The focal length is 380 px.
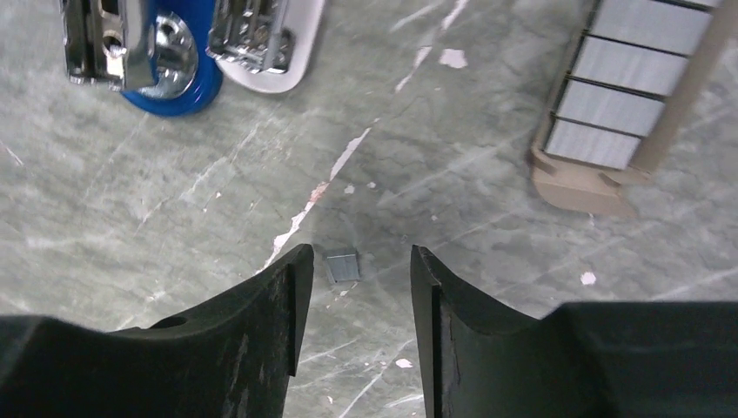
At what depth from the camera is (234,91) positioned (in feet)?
0.434

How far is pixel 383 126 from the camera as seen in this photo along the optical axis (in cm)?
13.7

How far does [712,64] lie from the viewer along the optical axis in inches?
4.69

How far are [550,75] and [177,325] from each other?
133 mm

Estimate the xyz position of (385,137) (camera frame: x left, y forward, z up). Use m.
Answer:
(-0.004, 0.139, 0.026)

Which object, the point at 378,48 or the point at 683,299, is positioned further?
the point at 683,299

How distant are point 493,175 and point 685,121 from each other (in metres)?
0.070

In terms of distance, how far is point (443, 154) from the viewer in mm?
142

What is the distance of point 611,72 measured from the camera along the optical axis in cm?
12.3

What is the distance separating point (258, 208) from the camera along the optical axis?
0.152 metres

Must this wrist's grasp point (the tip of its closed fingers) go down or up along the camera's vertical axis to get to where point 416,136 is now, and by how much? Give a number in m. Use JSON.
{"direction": "up", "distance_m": 0.045}

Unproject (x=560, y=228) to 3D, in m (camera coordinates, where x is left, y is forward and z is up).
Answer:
(-0.076, 0.155, -0.009)

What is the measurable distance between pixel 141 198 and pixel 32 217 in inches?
1.92

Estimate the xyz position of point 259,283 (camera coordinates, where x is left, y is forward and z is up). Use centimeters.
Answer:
(3.1, 10.2, -2.1)

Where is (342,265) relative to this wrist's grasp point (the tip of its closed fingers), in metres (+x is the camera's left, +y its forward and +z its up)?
(0.009, 0.014, -0.006)

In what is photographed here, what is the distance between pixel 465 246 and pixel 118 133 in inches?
5.57

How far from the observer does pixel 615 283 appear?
0.166 meters

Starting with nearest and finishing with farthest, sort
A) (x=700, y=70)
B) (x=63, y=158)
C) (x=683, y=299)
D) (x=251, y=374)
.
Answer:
(x=251, y=374), (x=700, y=70), (x=63, y=158), (x=683, y=299)

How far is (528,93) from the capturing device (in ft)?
0.433

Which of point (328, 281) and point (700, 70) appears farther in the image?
point (328, 281)

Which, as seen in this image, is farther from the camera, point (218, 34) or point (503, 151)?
point (503, 151)

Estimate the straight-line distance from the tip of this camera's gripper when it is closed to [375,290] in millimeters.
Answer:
28

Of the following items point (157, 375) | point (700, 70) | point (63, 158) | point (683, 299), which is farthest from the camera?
point (683, 299)

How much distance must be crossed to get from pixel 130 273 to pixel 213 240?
44mm

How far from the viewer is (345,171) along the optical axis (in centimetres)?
14.5

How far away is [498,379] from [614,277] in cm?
14.2

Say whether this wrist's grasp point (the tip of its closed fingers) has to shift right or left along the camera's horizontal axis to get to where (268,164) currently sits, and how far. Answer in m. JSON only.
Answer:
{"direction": "left", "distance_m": 0.035}
